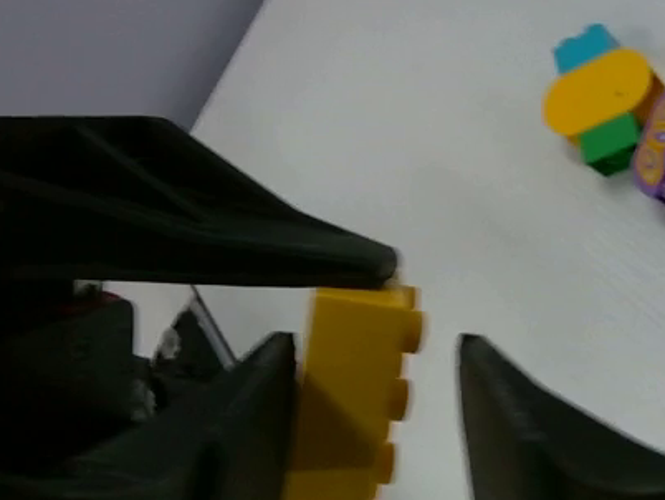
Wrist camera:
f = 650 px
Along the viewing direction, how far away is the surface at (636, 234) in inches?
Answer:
13.9 in
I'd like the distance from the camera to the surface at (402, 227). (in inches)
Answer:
18.6 in
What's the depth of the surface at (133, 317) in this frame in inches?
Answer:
7.4 in
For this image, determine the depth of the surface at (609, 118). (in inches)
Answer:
13.5 in
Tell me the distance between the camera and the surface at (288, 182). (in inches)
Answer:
22.4 in
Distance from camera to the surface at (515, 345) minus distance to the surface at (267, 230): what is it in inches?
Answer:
10.2 in
